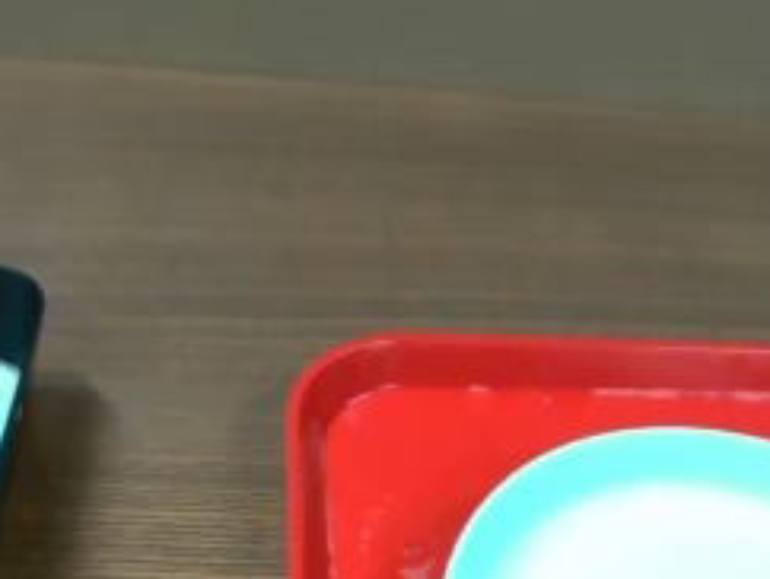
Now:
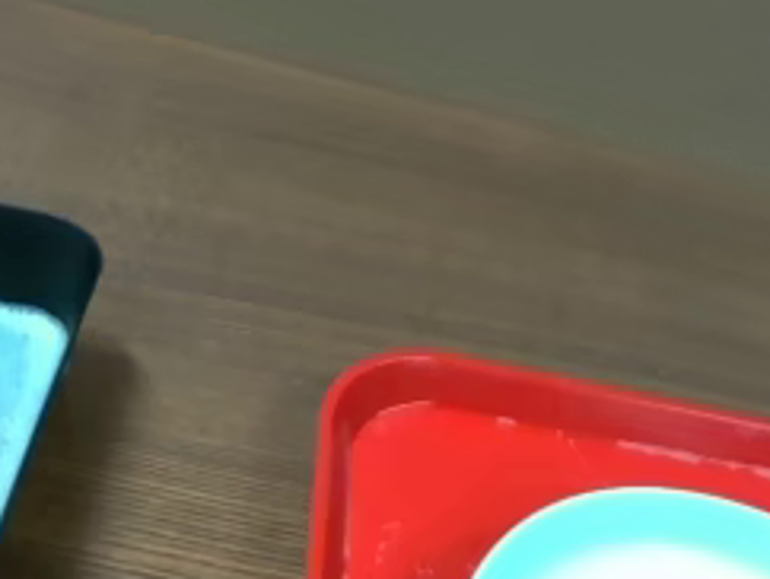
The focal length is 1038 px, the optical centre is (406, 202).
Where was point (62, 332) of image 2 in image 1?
[15, 377]
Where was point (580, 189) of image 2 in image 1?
[530, 146]
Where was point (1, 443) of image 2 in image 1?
out of view
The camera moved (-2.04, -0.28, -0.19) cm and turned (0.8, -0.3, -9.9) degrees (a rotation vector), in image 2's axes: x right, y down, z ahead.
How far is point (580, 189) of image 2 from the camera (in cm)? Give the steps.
Match in image 1: (530, 146)
Lens distortion: small
With the camera's turn undone = (530, 146) rotated by (-0.8, 0.3, 9.9) degrees = (542, 183)
Shift in x = 542 - 580 = -38 px
Pixels from centre = 542 - 406 = 136 px
Depth = (focal length × move right - pixels from centre × move ahead) / shift = (1038 × (-2.04) - 136 × (-0.19)) / (-38) = (-2117.52 - (-25.84)) / (-38) = -2091.68 / (-38) = 55.0 cm
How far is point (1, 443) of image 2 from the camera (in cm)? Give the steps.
Match in image 1: out of view, so can't triangulate
Estimated depth ≈ 30.5 cm
